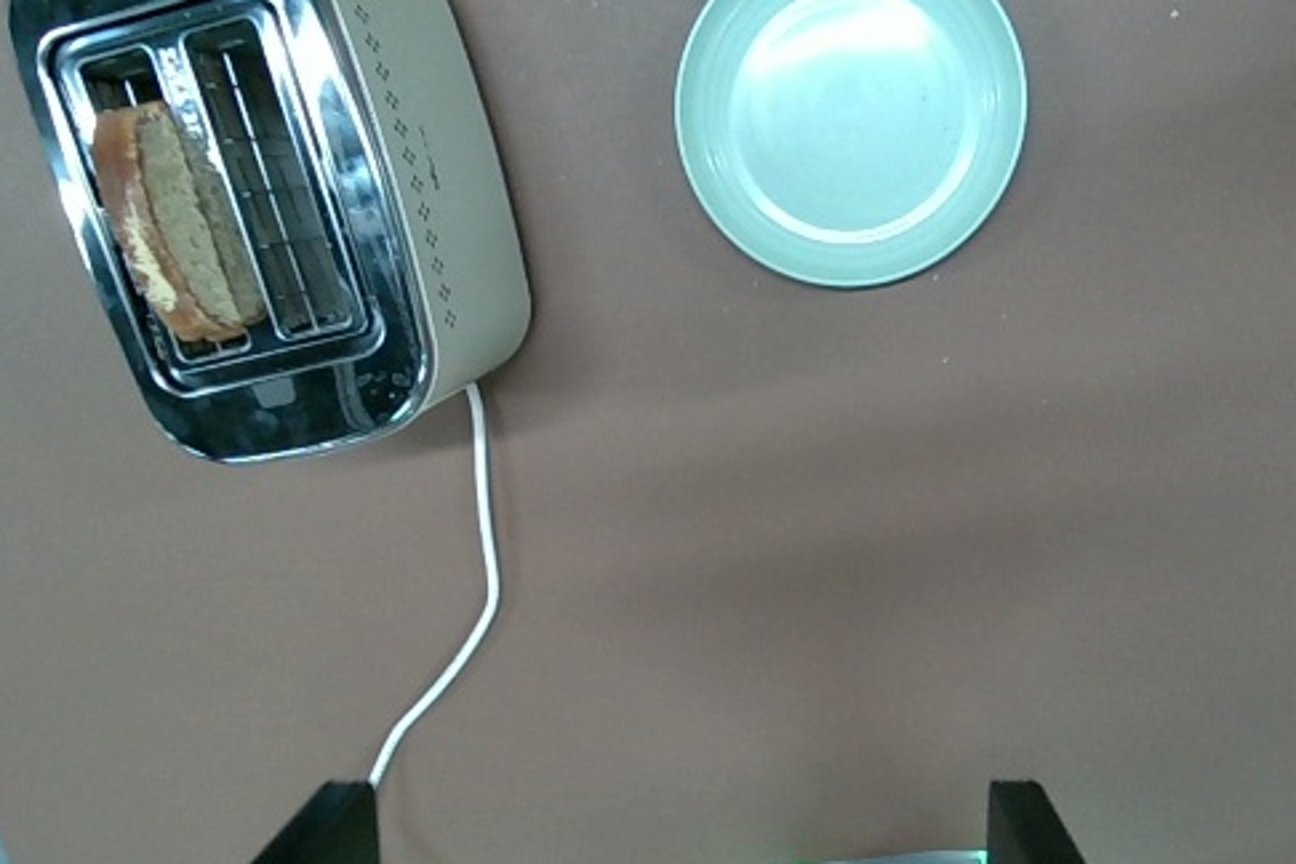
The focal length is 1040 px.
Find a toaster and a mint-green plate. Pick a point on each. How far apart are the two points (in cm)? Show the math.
Toaster: pixel (302, 52), depth ≈ 44.5 cm
Mint-green plate: pixel (854, 81), depth ≈ 59.4 cm
Gap in the image plane ≈ 25.6 cm
Depth gap = 59.4 - 44.5 = 14.9 cm
Straight-line distance = sqrt(gap in the image plane^2 + depth gap^2) = sqrt(25.6^2 + 14.9^2) = 29.6 cm
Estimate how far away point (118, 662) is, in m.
0.745
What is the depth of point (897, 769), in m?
0.714
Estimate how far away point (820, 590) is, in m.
0.685
